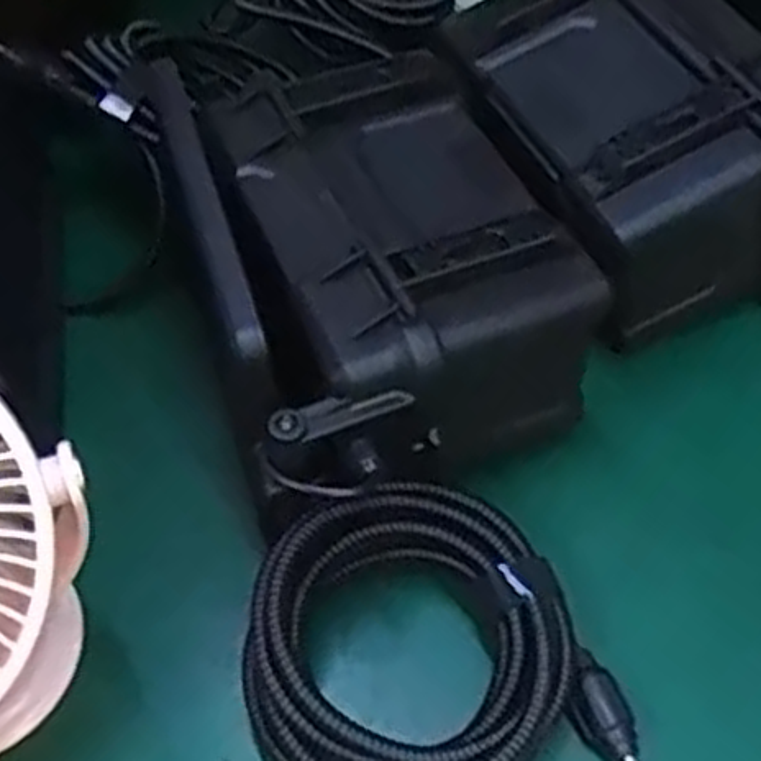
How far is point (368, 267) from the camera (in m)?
0.391
